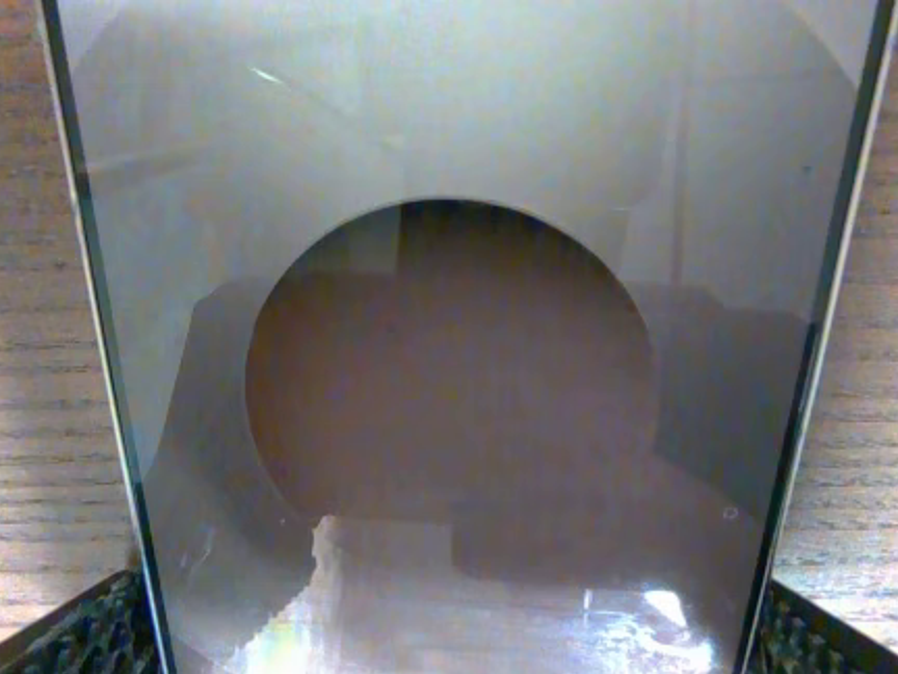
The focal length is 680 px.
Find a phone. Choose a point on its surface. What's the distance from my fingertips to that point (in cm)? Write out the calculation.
Where the fingertips would meet: pixel (456, 614), depth ≈ 9.5 cm
Phone: pixel (464, 219), depth ≈ 7.6 cm
Forward = object depth - fingertip depth = 7.6 - 9.5 = -1.9 cm
Right of the fingertips ≈ 0.1 cm
Down from the fingertips ≈ -5.1 cm
Total distance = √(forward² + right² + down²) = √((-1.9)² + 0.1² + (-5.1)²) = 5.4 cm
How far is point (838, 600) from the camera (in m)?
0.096
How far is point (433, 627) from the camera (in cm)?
9.7
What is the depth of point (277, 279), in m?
0.079
